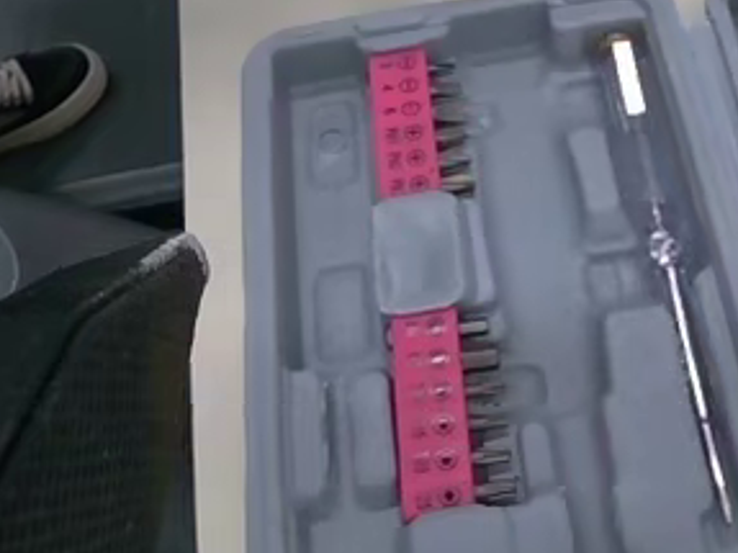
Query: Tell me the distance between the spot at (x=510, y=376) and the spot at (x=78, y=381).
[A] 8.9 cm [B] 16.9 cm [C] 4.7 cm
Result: B
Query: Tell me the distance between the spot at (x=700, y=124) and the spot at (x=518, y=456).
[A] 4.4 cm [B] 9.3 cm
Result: B
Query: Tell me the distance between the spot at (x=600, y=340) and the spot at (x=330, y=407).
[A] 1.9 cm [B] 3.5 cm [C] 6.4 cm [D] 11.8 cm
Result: C
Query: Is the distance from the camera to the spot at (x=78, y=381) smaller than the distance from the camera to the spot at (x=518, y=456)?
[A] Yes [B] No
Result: A
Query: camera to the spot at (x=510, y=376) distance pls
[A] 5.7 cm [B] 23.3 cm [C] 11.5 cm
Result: B
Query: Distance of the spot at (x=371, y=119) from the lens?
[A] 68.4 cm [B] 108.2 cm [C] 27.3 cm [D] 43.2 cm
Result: C
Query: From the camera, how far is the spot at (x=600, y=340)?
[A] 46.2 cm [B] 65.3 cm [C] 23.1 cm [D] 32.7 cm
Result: C
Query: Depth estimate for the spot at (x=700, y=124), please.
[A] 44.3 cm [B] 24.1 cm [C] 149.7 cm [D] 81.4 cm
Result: B
